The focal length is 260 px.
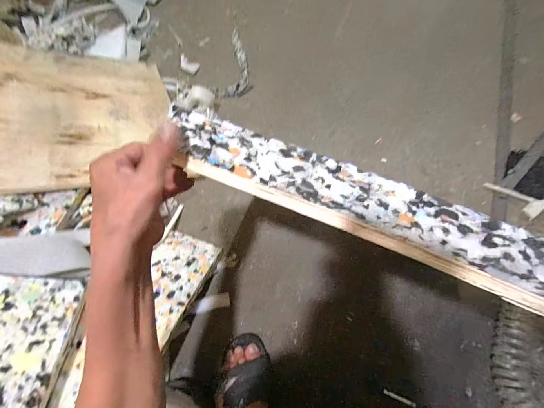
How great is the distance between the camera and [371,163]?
74.6cm

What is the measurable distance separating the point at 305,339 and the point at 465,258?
0.47 meters

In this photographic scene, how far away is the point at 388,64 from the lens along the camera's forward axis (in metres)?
0.89

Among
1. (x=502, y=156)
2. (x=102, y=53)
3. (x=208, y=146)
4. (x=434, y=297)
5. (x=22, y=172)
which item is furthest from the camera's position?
(x=102, y=53)

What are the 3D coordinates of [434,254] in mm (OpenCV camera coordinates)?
(137, 43, 215)

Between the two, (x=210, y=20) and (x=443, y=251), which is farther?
(x=210, y=20)

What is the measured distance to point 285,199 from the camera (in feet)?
0.78

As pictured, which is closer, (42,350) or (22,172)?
(42,350)

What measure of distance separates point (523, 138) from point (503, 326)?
559 mm

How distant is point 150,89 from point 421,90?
87.6 centimetres

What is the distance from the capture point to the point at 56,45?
0.78 metres

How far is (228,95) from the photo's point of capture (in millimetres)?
841

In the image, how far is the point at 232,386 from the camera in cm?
49.8

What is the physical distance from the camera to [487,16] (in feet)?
3.32

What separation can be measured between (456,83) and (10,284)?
124.3cm

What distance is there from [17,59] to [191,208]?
0.62m

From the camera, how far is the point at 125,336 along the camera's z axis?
0.744 ft

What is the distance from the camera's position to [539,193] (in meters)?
0.68

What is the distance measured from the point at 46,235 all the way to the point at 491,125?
3.957 ft

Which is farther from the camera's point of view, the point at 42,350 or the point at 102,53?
the point at 102,53

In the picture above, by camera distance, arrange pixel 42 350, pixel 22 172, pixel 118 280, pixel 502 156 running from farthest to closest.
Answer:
1. pixel 502 156
2. pixel 22 172
3. pixel 42 350
4. pixel 118 280

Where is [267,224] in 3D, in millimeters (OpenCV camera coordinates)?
(-12, 55, 670)

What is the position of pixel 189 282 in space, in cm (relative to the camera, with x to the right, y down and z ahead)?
(-17.4, 16.6, 54.0)
